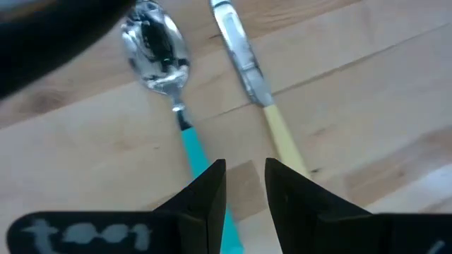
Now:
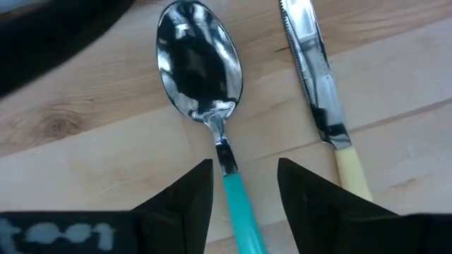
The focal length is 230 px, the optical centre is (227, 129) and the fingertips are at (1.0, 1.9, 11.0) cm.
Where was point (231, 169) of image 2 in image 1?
[187, 125]
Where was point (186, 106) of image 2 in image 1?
[149, 80]
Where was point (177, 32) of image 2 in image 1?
[138, 25]
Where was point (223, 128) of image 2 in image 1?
[179, 96]
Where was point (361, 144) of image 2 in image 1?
[282, 104]
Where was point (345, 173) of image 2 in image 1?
[272, 127]
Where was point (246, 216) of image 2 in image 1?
[201, 161]
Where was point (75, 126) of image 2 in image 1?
[56, 102]
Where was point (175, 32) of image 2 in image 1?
[136, 25]
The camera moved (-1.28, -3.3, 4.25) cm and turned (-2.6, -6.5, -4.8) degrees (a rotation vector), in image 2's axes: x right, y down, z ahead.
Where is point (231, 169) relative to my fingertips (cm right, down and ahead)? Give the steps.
Same point in image 1: (187, 125)
Lens distortion: small
With the camera's turn undone = (187, 125) rotated by (2.6, 6.5, 4.8) degrees = (214, 112)
Disparity in y = 112 - 169 = -57 px
Pixels from centre = 112 - 129 = -17 px
Depth = (focal length × move down - pixels from centre × move ahead) / disparity = (230 × (-3.3) - (-17) × 4.25) / (-57) = (-759 - (-72.25)) / (-57) = -686.75 / (-57) = 12.0 cm
Right of the camera = (x - centre x) × depth / focal length = (231 - 227) × 12.0 / 230 = 0.2 cm
Down from the camera = (y - centre y) × depth / focal length = (169 - 129) × 12.0 / 230 = 2.1 cm
From the fingertips = (right, down, depth) - fingertips = (0.2, 2.1, 12.0) - (1.0, 1.9, 11.0) = (-0.8, 0.2, 1.0) cm
Is that point where the fingertips would close? maybe
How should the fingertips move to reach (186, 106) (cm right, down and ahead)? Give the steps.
Same point in image 1: (149, 80)
Lens distortion: small
With the camera's turn undone = (149, 80) rotated by (2.6, 6.5, 4.8) degrees = (181, 65)
Disparity in y = 65 - 106 = -41 px
Pixels from centre = 65 - 129 = -64 px
Depth = (focal length × move down - pixels from centre × move ahead) / disparity = (230 × (-3.3) - (-64) × 4.25) / (-41) = (-759 - (-272)) / (-41) = -487 / (-41) = 11.9 cm
Right of the camera = (x - centre x) × depth / focal length = (186 - 227) × 11.9 / 230 = -2.1 cm
Down from the camera = (y - centre y) × depth / focal length = (106 - 129) × 11.9 / 230 = -1.2 cm
From the fingertips = (right, down, depth) - fingertips = (-2.1, -1.2, 11.9) - (1.0, 1.9, 11.0) = (-3.1, -3.1, 0.9) cm
Is that point where the fingertips would close? no
